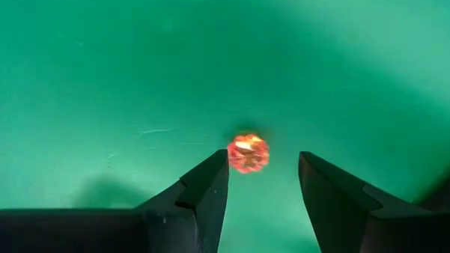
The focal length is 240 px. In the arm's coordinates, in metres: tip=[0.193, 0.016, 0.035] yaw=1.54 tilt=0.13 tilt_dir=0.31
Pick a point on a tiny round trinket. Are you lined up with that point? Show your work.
Tiny round trinket: at (248, 153)
Going straight down, the gripper lands at: (258, 123)
Offset right in the picture: about -0.005 m
Offset up in the picture: about -0.018 m
Picture right, in the arm's axes = (cos(yaw), sin(yaw)) = (cos(1.54), sin(1.54)) = (0.031, 1.000)
Picture up, in the arm's axes = (-sin(yaw), cos(yaw)) = (-1.000, 0.031)
Move = offset right * picture right + offset up * picture up = -0.005 * (0.031, 1.000) + (-0.018) * (-1.000, 0.031) = (0.018, -0.006) m
Goal = tip + move = (0.193, 0.016) + (0.018, -0.006) = (0.211, 0.010) m
Distance to move = sqrt(0.018^2 + (-0.006)^2) = 0.019 m
Lined up (within 0.02 m)? 0.019 < 0.02, so yes
